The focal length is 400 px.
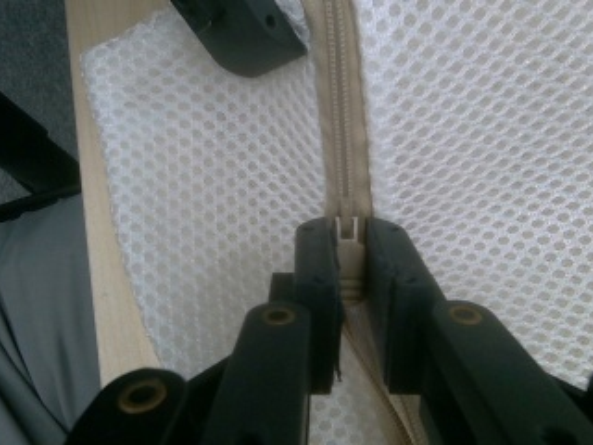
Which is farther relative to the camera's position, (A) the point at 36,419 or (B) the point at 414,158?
(A) the point at 36,419

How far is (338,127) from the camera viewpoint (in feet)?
0.329

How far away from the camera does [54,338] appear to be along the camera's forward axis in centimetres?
20.3

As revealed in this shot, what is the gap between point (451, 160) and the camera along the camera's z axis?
0.120 metres

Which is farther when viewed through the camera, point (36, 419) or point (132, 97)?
point (36, 419)

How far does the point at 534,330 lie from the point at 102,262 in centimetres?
13.7

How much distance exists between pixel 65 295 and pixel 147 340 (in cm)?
10.3

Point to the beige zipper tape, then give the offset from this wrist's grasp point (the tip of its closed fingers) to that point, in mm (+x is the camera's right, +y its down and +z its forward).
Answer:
(341, 112), offset (-1, -34, -12)

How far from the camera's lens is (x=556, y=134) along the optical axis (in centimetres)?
12.0

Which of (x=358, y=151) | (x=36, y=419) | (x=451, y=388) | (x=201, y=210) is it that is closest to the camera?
(x=451, y=388)

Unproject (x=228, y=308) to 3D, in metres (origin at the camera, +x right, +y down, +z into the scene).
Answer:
(-0.020, 0.026, 0.123)

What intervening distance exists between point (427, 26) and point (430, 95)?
19 mm

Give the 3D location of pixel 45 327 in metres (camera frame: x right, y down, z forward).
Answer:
(-0.125, 0.052, 0.204)

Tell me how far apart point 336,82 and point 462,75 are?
0.045 metres

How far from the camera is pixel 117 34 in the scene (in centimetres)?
15.6

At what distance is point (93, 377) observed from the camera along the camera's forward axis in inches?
7.88

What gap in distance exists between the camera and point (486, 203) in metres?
0.119

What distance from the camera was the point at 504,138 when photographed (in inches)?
4.73
